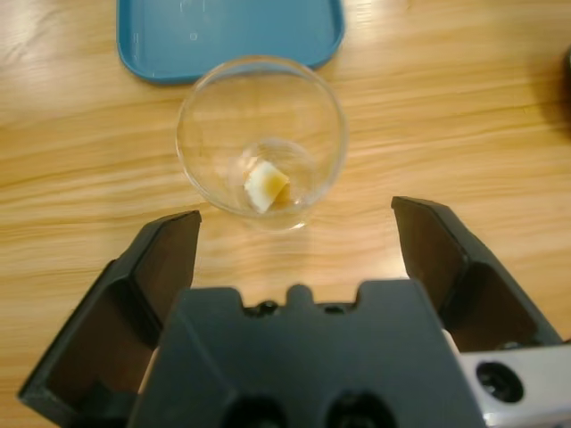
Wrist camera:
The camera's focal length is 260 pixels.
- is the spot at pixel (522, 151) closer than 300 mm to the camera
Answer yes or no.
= Yes.
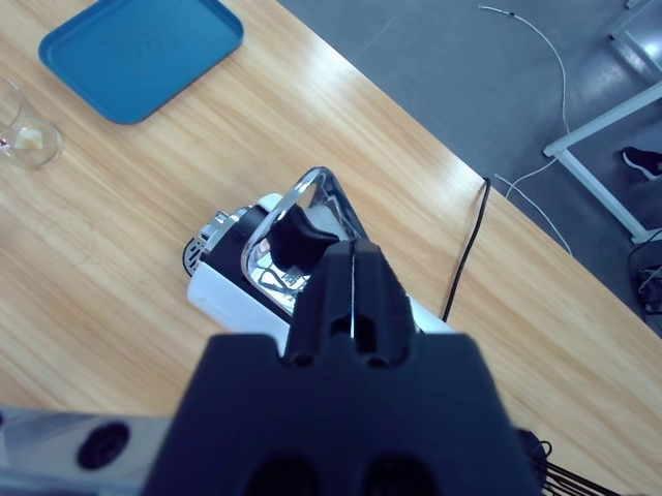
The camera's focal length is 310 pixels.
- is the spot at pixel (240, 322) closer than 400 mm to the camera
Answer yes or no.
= Yes.
